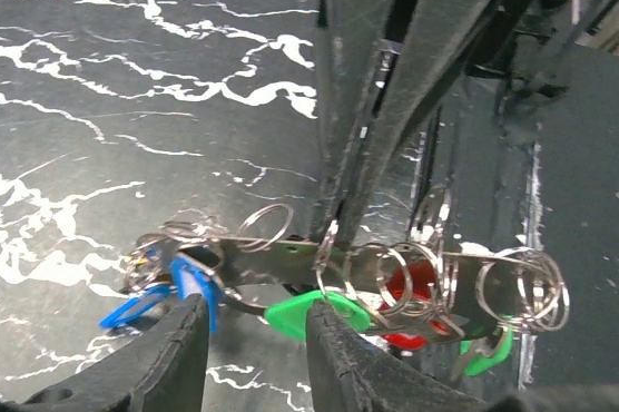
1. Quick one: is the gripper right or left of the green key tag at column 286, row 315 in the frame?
left
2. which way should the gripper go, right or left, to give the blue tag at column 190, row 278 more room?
right
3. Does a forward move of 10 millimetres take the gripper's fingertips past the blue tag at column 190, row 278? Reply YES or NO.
NO
